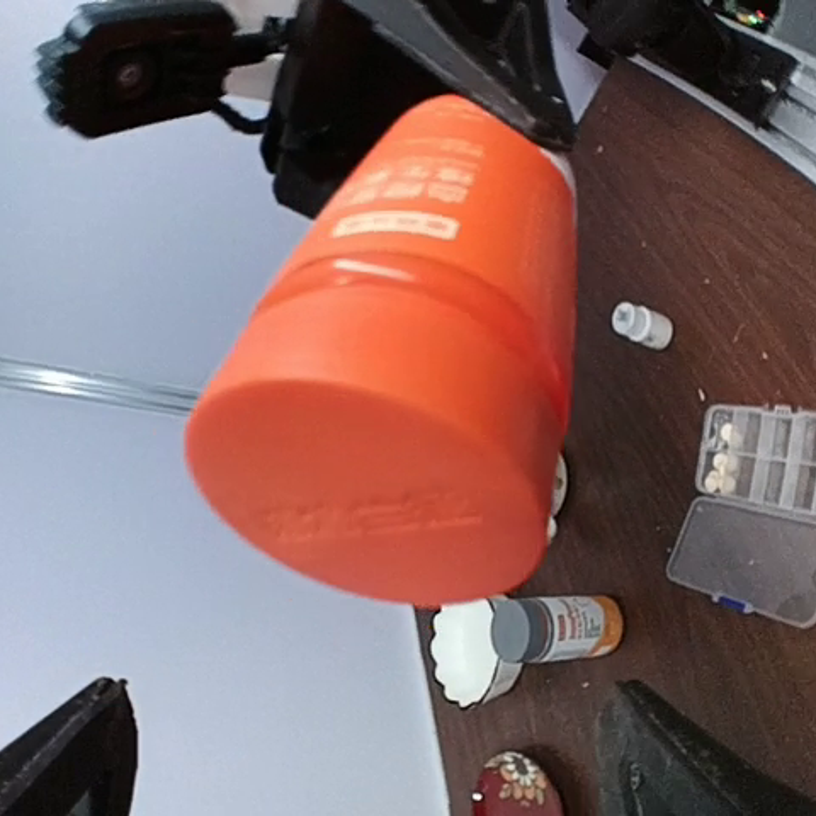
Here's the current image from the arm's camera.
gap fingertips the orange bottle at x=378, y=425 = 6 centimetres
